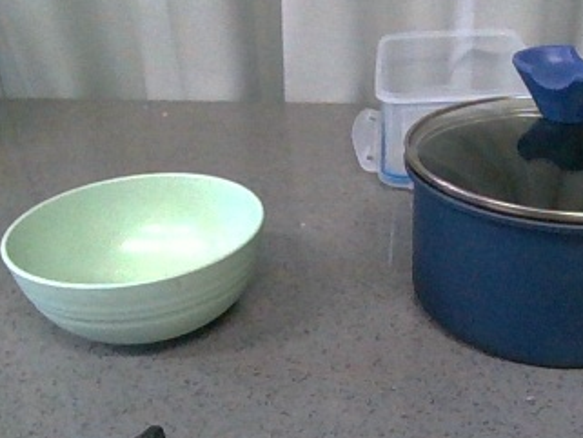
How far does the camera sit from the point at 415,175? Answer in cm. 36.7 centimetres
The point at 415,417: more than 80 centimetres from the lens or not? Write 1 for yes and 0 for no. 0
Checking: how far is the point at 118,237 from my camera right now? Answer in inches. 18.1 inches
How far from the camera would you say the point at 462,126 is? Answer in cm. 40.9 centimetres
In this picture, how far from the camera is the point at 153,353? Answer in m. 0.392 metres
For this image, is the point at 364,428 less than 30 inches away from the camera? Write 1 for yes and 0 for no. 1
